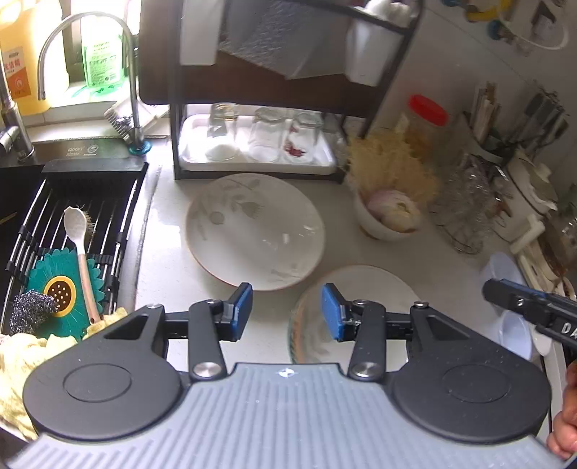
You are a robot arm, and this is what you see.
Prompt: What's the camera depth reading for point column 296, row 339?
(1) 0.283 m
(2) 0.194 m
Response: (1)

Prompt: camera to the dish rack at column 252, row 90 distance pls
(1) 0.595 m
(2) 0.387 m
Response: (2)

Prompt: Check: point column 351, row 71 nearer than 0.8 m to camera?
(1) Yes
(2) No
Response: (1)

Prompt: Which sits closer to the camera, point column 245, row 26 or point column 233, row 245, in this frame?
(1) point column 245, row 26
(2) point column 233, row 245
Response: (1)

Prompt: Does point column 219, row 247 appear closer to the camera than point column 343, row 324 in this picture?
(1) No
(2) Yes
Response: (1)

Prompt: How far does the camera sit from point column 152, row 233?
(1) 0.741 m
(2) 0.338 m
Response: (2)

Prompt: The dish rack at column 252, row 90 from point column 296, row 339, distance?
(1) 0.545 m
(2) 0.360 m
Response: (2)

